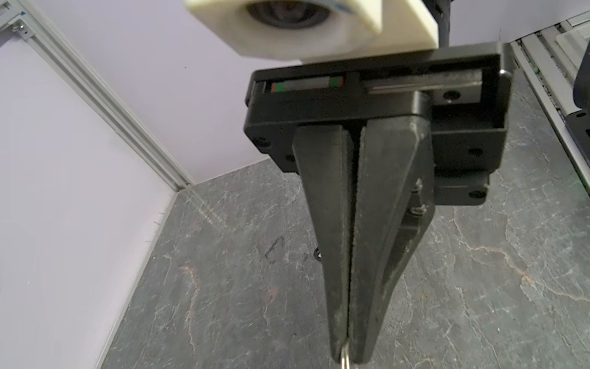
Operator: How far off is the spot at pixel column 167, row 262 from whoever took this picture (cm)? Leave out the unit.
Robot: 69.6
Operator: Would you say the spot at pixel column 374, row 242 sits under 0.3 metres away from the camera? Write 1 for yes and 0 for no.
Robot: 1
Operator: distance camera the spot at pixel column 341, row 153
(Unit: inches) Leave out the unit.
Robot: 5.0
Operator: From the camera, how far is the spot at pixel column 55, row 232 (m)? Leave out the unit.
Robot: 0.647
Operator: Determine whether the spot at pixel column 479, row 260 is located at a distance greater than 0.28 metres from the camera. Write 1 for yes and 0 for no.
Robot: 1
